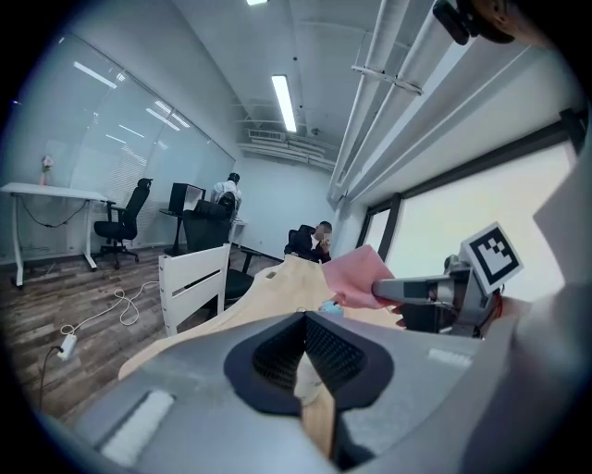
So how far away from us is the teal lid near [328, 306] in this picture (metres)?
~0.167 metres.
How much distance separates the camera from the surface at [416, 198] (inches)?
~44.1 inches.
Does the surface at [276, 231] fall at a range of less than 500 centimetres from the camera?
Yes.
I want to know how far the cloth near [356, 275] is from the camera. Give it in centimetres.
~20.5 centimetres.
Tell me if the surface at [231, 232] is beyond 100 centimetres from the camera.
Yes.
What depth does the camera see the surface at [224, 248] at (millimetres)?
~587 millimetres.
